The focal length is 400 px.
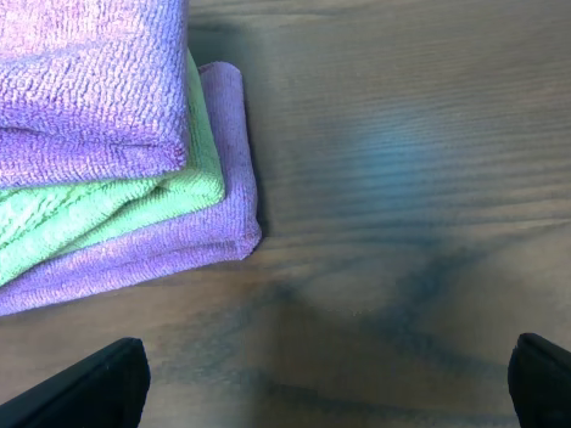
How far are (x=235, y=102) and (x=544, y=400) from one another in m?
0.200

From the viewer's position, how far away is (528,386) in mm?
74

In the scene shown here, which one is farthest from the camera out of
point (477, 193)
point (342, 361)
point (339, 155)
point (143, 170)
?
point (339, 155)

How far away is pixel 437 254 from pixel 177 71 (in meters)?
0.139

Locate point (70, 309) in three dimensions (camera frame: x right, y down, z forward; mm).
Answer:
(-108, 48, 209)

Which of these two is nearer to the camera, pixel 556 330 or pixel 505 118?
pixel 556 330

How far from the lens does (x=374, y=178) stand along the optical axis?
211mm

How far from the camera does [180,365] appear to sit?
0.610 ft

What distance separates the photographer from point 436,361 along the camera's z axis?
0.165 metres

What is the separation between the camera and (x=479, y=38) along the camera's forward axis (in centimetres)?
24.3

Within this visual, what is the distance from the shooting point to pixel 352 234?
7.84 inches

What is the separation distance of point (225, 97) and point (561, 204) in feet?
0.605

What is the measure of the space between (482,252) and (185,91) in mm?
150

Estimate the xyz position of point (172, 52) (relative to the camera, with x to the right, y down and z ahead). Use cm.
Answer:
(-4.1, -5.8, 14.7)

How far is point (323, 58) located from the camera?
257 mm

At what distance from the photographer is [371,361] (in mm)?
171

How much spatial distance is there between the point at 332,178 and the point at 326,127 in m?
0.036

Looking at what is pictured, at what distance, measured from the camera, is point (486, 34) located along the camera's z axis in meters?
0.244

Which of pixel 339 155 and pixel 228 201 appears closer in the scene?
pixel 228 201

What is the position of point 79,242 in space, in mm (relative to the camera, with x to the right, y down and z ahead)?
(-92, 13, 186)

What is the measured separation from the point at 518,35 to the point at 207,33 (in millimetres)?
210

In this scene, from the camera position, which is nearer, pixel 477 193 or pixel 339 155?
pixel 477 193

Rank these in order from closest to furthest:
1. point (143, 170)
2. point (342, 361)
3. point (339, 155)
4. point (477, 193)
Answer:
point (143, 170)
point (342, 361)
point (477, 193)
point (339, 155)
